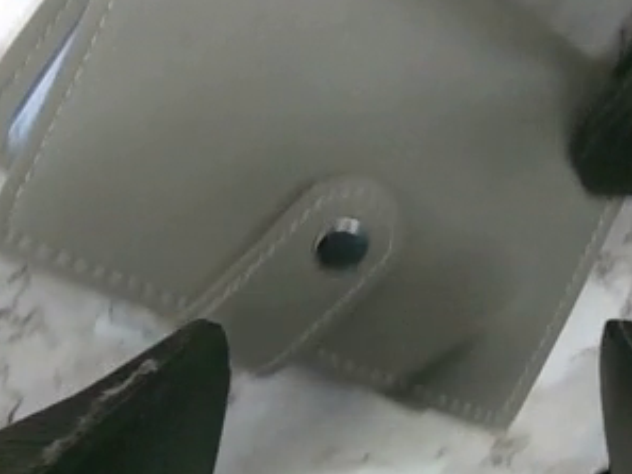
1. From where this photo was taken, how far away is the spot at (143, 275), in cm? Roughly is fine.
About 17cm.
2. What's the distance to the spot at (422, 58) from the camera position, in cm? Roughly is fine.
Depth: 17cm.
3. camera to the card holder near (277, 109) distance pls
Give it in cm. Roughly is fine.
17cm, roughly.
